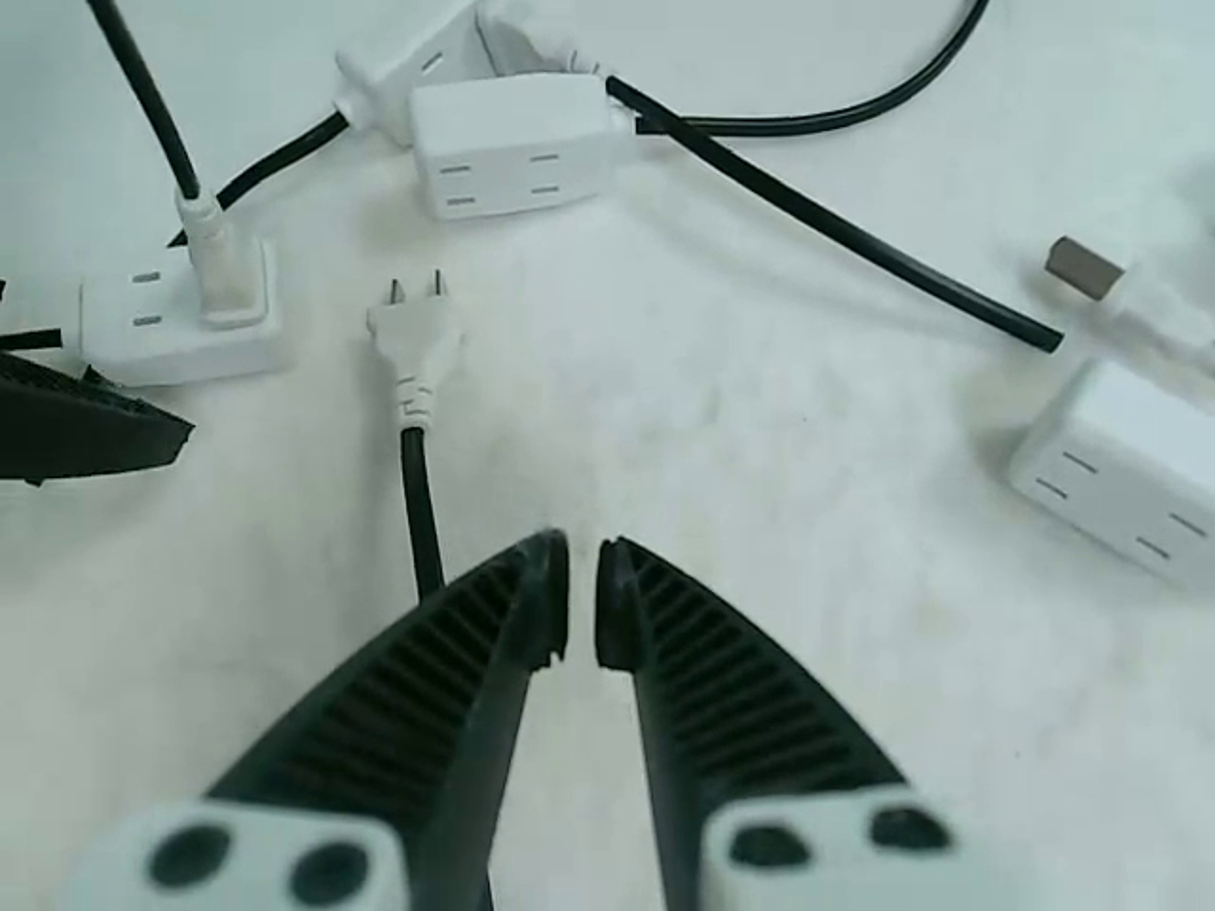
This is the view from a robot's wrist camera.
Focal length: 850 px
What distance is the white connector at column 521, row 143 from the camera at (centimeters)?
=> Somewhere near 21 cm.
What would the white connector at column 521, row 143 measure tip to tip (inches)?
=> I'd guess 2 in.
